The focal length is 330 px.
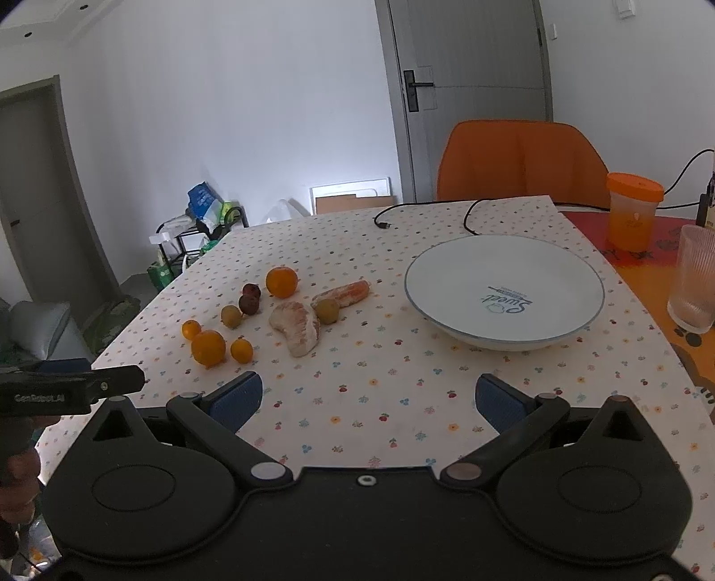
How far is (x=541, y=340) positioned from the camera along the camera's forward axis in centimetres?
23.4

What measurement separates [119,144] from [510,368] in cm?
269.1

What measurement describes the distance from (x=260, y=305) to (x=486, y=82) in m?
1.658

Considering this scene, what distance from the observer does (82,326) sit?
6.195 feet

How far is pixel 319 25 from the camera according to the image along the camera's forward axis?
4.336 feet

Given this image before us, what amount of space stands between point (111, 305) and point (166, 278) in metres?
0.723

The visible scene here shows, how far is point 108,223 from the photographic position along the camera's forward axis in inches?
82.09

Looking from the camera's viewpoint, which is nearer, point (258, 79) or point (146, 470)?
point (146, 470)

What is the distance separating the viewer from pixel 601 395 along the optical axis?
0.710ft

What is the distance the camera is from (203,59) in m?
1.432

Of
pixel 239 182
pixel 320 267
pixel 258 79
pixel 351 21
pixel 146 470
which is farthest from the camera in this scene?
pixel 239 182

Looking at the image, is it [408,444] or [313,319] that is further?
[313,319]

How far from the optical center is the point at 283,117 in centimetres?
163.1

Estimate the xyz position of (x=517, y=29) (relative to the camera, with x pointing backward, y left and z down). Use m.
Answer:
(-1.184, -0.769, -1.387)

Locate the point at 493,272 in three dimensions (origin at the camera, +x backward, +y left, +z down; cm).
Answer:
(-37.6, -14.7, -2.9)

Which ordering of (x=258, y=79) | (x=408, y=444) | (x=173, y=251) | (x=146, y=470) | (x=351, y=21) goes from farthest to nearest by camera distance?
(x=173, y=251) → (x=258, y=79) → (x=351, y=21) → (x=408, y=444) → (x=146, y=470)

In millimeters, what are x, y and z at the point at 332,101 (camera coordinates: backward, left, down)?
(-1565, 193, -1044)

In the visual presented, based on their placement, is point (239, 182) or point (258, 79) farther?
point (239, 182)

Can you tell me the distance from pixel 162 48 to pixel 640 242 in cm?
249.8

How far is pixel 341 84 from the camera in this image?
4.938ft

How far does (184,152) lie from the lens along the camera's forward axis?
1.773m

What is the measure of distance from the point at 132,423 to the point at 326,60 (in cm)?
188.2

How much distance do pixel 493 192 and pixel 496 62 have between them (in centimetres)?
115.5
